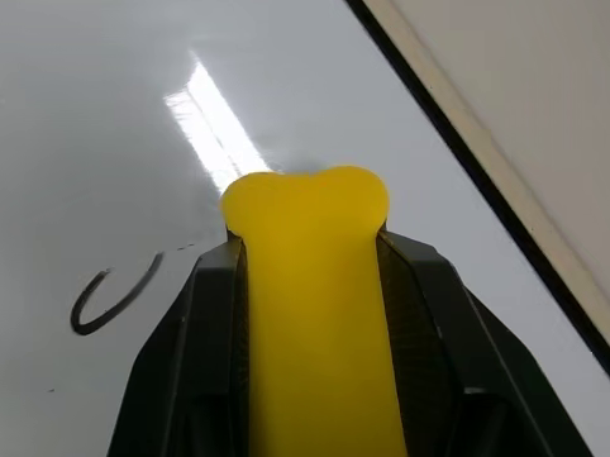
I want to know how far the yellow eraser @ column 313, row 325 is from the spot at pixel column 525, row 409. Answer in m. ~0.037 m
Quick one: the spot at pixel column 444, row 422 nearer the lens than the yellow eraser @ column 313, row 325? Yes
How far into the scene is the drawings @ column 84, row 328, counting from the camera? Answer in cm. 10.8 cm.
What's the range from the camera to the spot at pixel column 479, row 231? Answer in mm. Roughly 127 mm.
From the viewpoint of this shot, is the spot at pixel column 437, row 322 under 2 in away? No
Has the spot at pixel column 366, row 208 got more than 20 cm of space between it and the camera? No
